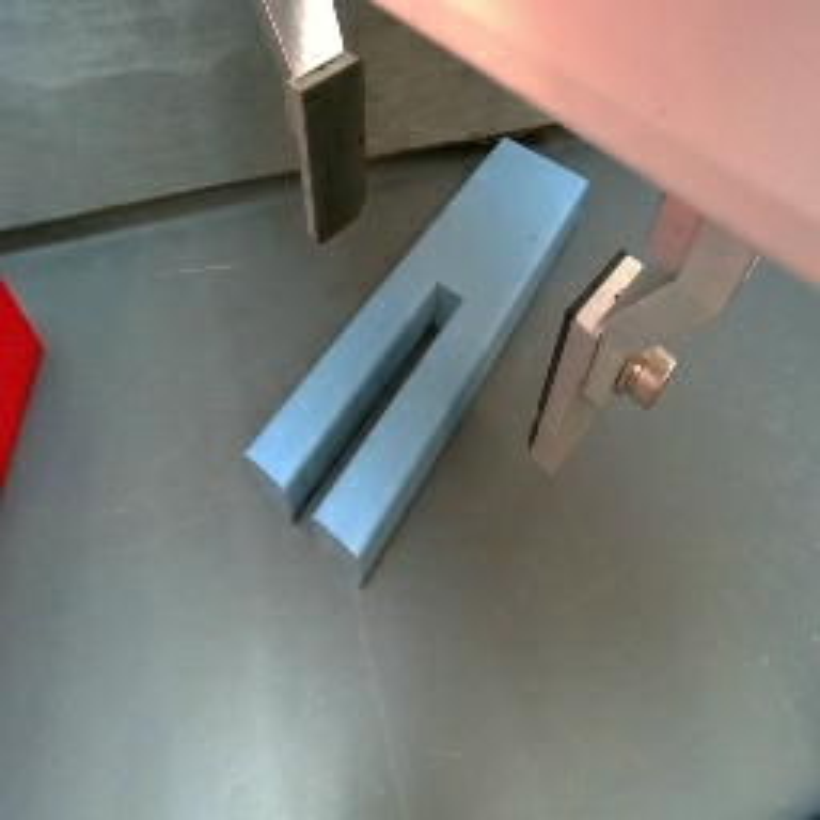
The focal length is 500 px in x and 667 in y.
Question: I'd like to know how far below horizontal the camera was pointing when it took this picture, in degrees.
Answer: 53

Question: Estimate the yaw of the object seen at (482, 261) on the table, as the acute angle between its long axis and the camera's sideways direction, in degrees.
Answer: 55

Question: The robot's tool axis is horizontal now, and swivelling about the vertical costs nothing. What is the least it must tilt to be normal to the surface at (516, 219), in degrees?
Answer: 89

